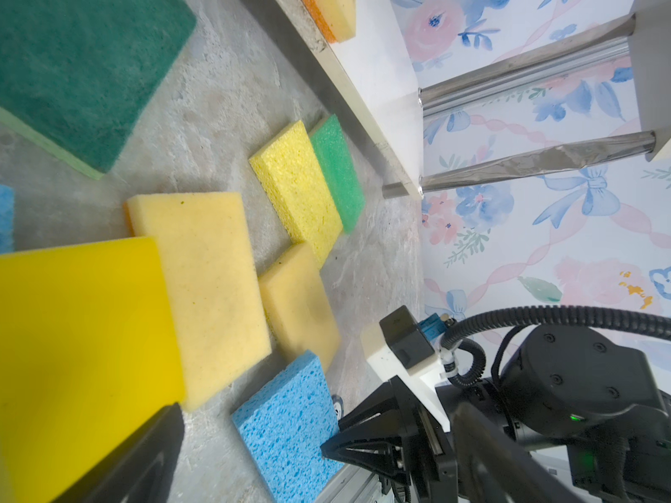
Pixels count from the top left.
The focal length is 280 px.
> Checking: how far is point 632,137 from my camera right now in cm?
37.3
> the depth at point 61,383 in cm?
9.2
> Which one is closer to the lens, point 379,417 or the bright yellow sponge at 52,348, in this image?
bright yellow sponge at 52,348
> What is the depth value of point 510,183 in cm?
76.6
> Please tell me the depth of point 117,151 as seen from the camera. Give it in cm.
13.1
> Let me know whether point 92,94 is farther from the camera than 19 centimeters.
No.
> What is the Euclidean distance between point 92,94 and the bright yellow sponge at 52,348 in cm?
10.5
